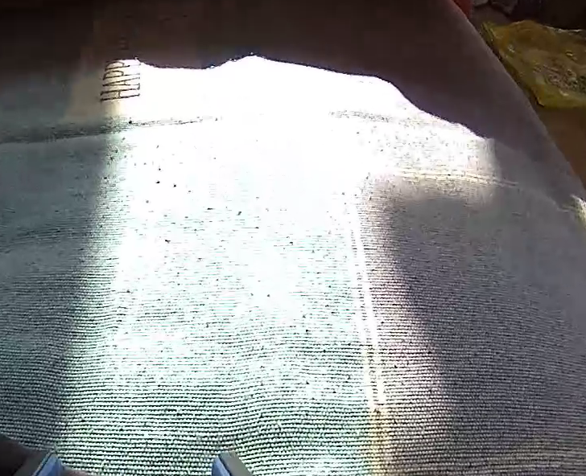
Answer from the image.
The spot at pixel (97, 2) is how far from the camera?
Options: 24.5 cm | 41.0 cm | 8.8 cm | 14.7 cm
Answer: 41.0 cm
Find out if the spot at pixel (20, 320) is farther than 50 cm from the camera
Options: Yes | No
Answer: No
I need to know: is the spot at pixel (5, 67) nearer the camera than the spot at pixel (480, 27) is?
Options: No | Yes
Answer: Yes
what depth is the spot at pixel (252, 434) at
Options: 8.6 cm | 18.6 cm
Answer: 18.6 cm
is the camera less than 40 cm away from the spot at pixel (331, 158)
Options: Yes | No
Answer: Yes
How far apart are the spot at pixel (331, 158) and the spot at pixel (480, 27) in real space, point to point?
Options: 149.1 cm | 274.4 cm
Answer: 149.1 cm
